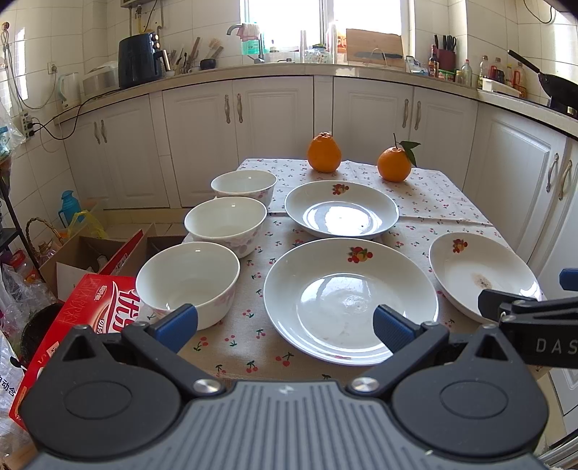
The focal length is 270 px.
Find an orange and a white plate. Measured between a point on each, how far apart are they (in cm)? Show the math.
Orange: pixel (324, 154), depth: about 57.6 cm
White plate: pixel (326, 208), depth: about 45.6 cm
Gap in the image plane: about 13.9 cm
Depth gap = 57.6 - 45.6 = 12.0 cm
Distance = sqrt(gap in the image plane^2 + depth gap^2) = sqrt(13.9^2 + 12.0^2) = 18.4 cm
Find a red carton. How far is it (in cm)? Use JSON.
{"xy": [103, 302], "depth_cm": 45.2}
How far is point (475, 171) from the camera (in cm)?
108.6
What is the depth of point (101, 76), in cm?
107.1
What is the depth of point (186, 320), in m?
0.12
